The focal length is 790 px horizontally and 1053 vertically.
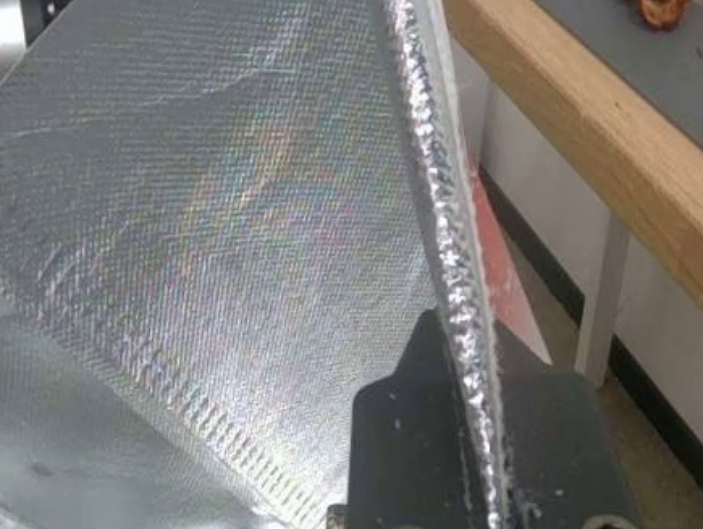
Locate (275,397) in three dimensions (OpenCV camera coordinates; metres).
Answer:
(-0.020, 0.026, 0.202)

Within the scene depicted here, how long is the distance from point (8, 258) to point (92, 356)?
0.028 metres

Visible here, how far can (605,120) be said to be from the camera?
304 millimetres

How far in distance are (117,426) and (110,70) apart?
8.8 cm

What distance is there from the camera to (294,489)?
20.5 centimetres

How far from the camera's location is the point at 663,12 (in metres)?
0.377

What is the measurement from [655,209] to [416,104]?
7.09 inches

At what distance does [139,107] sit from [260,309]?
0.149 ft

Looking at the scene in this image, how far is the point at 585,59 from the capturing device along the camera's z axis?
347 millimetres

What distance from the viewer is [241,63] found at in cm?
18.0

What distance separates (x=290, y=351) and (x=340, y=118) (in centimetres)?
4.7

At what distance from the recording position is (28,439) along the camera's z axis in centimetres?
24.5

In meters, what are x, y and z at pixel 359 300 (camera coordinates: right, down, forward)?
(0.002, 0.007, 0.189)

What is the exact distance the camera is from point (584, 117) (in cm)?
30.8

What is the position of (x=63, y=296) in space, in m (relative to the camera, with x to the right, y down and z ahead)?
(-0.074, 0.007, 0.207)

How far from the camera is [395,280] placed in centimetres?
18.4

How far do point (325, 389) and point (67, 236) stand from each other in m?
0.071

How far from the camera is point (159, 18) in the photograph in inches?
7.09
